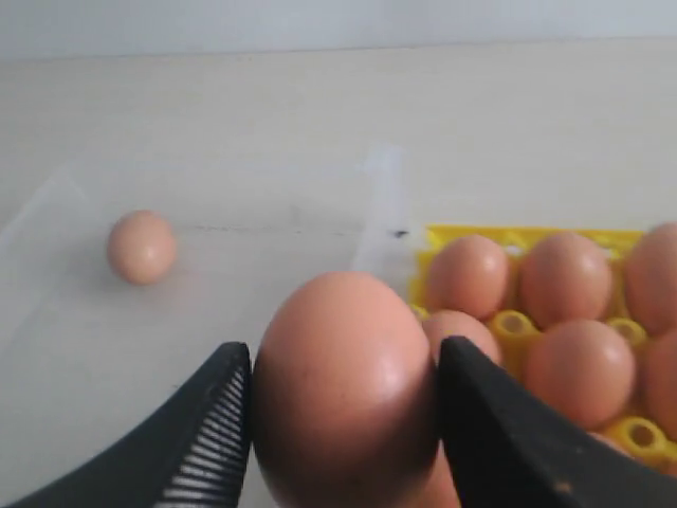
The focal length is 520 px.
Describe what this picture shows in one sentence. A dark two-fingered gripper is holding a brown egg, with more eggs in a yellow tray on the right and a single egg on the left.
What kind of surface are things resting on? A pale, flat tabletop
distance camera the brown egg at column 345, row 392 9.3 cm
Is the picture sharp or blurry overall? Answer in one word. Blurry
